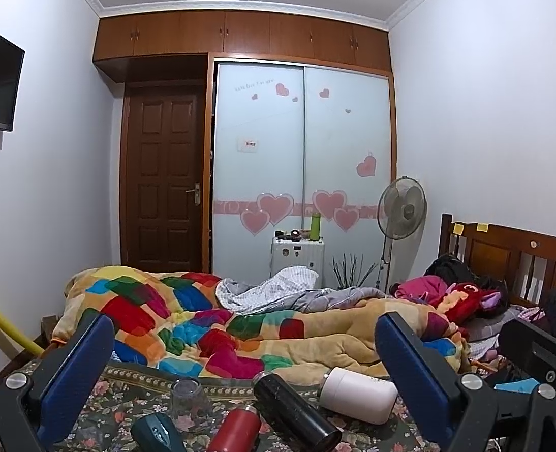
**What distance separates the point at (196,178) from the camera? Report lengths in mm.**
2813 millimeters

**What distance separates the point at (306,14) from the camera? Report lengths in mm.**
2168 millimeters

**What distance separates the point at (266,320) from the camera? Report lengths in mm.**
1023 millimeters

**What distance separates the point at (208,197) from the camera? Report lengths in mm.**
2269 millimeters

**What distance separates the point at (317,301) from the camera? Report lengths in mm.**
1068 millimeters

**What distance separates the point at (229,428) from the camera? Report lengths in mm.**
396 millimeters

